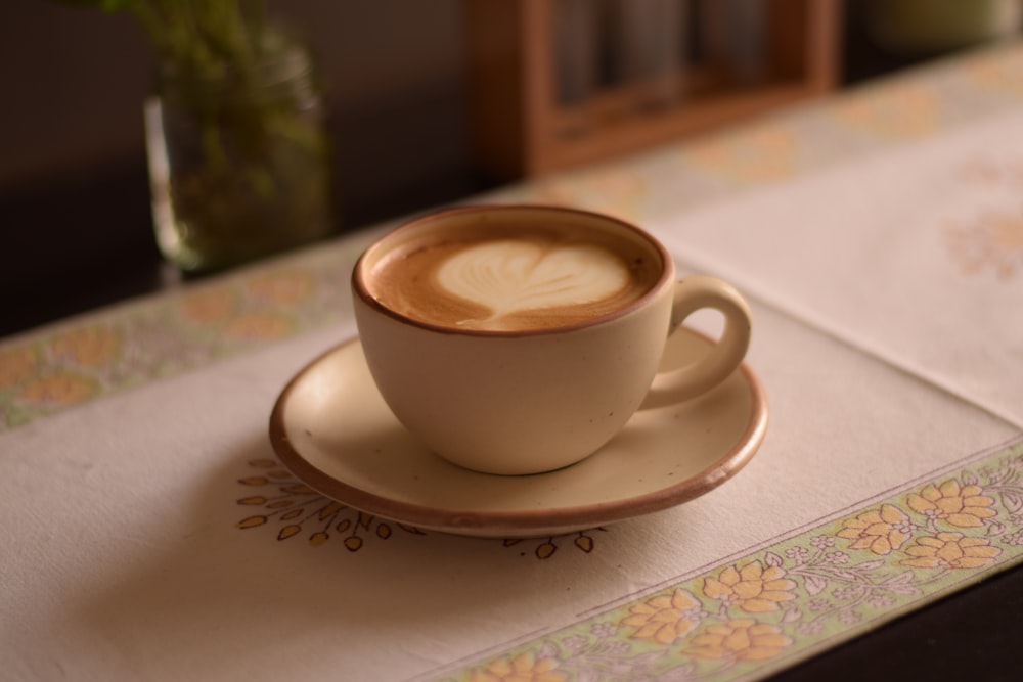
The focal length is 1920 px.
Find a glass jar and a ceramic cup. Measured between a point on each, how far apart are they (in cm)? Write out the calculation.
Glass jar: pixel (239, 157), depth ~ 77.8 cm
Ceramic cup: pixel (530, 330), depth ~ 53.8 cm
Difference across the image ~ 13.6 cm
Depth difference = 77.8 - 53.8 = 24.0 cm
Distance = sqrt(difference across the image**2 + depth difference**2) = sqrt(13.6**2 + 24.0**2) = 27.6 cm
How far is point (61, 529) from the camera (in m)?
0.591
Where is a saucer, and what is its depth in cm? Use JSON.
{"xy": [491, 504], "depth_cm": 56.2}
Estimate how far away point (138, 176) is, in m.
0.905
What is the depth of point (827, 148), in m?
0.871
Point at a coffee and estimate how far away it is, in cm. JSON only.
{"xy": [515, 275], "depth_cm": 59.2}
